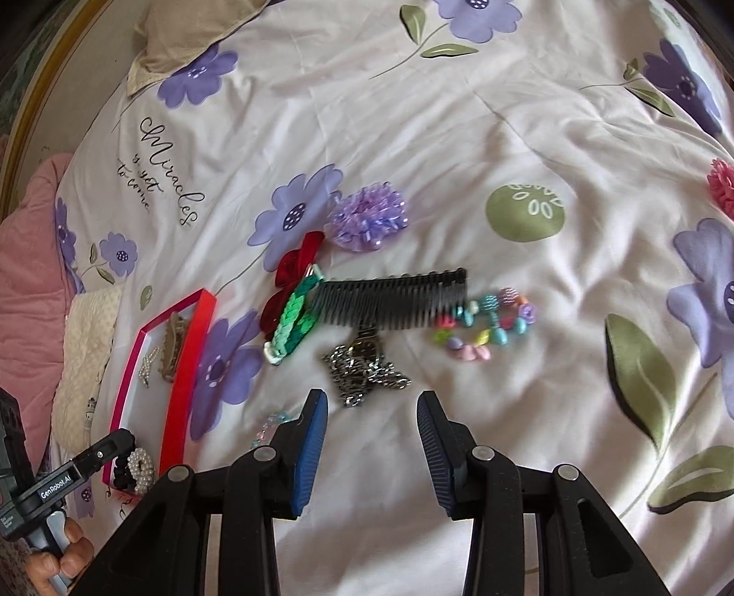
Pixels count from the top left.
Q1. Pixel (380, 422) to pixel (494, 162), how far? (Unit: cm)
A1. 26.0

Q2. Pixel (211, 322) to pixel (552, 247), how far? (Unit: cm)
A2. 39.0

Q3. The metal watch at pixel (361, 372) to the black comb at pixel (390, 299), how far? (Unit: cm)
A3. 6.3

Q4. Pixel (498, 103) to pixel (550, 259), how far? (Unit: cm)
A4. 27.8

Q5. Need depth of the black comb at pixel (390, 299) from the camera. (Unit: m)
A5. 0.236

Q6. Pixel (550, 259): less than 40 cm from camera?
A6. yes

